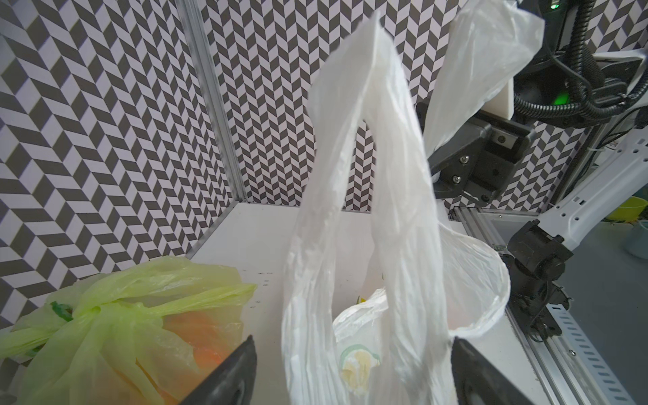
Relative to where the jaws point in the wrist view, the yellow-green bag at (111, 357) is 127 mm down.
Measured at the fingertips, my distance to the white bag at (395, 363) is 22 mm.
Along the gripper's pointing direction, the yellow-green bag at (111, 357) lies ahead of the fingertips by 77 mm.
